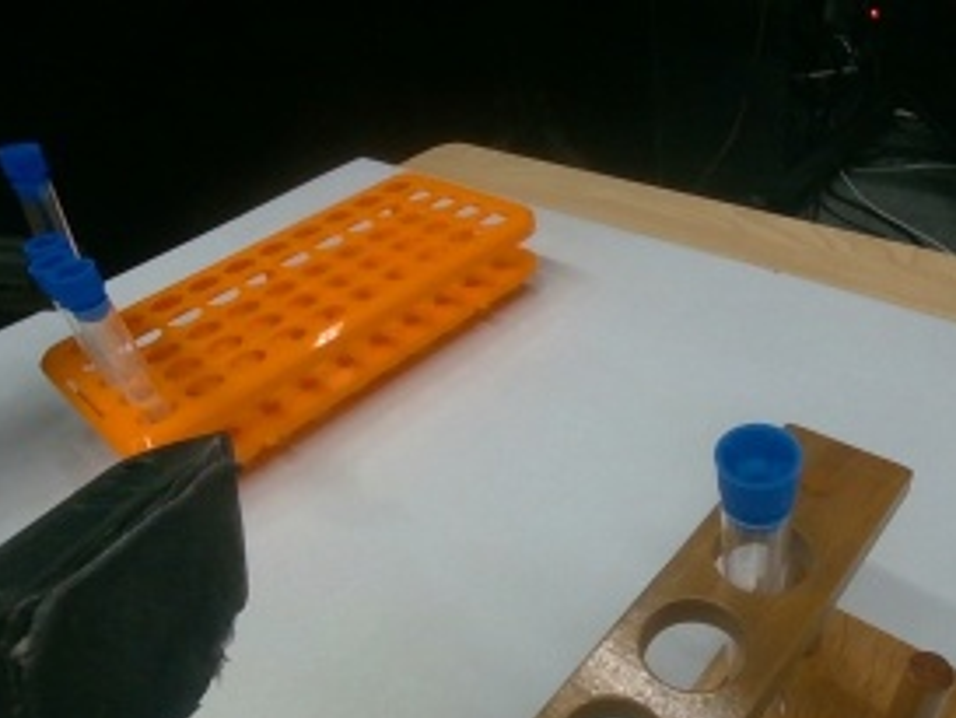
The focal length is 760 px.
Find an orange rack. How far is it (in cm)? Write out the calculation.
Position in the image: (271, 337)
Edges: (98, 431), (530, 215)
Span in pixels = sqrt((530 - 98)**2 + (431 - 215)**2) = 483 px
True span ~ 23.9 cm
Depth = focal length * true span / span in pixels = 760 * 23.9 / 483 = 37.6 cm
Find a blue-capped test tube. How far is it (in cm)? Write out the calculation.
Position in the image: (761, 453)
Edges: (723, 507), (793, 507)
Span in pixels = 793 - 723 = 70 px
True span ~ 1.3 cm
Depth = focal length * true span / span in pixels = 760 * 1.3 / 70 = 14.1 cm
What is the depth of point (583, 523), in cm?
30.7
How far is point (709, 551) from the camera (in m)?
0.18
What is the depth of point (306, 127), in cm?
128.2
